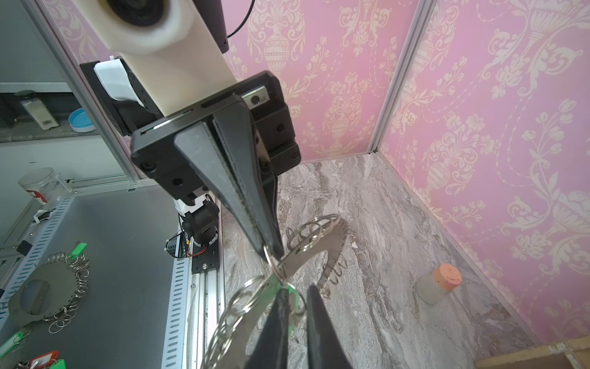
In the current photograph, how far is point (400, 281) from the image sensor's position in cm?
57.9

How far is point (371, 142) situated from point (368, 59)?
0.367m

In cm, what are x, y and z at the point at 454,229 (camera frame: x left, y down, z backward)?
(-52.9, 15.5, -69.3)

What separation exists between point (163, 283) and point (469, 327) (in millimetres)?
775

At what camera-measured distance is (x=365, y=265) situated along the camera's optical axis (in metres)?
0.604

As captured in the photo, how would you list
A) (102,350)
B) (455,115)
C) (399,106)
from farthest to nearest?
(399,106), (455,115), (102,350)

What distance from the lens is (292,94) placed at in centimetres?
74.9

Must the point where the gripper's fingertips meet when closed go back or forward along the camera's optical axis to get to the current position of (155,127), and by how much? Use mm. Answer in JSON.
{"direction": "forward", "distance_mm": 33}

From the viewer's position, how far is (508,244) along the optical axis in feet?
1.811

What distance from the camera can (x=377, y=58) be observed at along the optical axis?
753mm

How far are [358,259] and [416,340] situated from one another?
209 mm

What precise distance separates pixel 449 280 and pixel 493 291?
23.5 cm

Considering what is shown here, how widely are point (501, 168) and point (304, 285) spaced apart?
1.959ft

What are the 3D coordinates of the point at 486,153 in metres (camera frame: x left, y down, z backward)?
(-0.526, -0.067, -0.574)

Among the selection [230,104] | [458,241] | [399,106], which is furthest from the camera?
[399,106]

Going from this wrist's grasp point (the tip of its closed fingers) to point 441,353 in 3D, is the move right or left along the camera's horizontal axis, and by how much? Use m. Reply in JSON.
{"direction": "right", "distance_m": 0.332}

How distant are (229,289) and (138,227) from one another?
351 millimetres

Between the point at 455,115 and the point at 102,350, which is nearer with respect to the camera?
the point at 102,350

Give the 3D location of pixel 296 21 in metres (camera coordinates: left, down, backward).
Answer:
(0.001, -0.437, -0.612)

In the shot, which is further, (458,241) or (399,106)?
(399,106)

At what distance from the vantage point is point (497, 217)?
22.43 inches

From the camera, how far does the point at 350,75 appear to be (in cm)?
76.5

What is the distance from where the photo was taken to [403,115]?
841 millimetres

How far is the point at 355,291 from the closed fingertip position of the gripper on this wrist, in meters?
0.536

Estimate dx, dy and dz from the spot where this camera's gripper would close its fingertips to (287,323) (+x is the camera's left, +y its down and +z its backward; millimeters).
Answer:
(2, 0, 16)

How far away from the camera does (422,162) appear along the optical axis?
784mm

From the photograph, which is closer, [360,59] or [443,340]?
[443,340]
